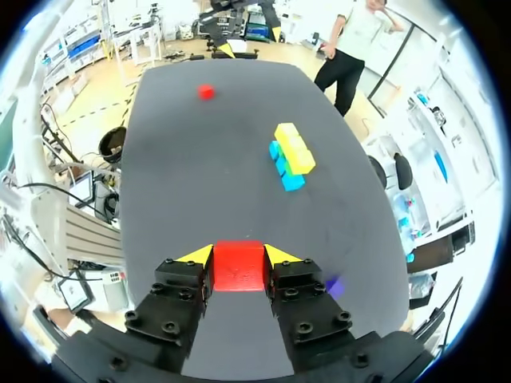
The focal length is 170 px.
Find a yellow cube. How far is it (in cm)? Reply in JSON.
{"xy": [302, 163], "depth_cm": 25.7}
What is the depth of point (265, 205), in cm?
31.0
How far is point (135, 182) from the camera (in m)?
0.284
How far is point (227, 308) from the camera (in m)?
0.220
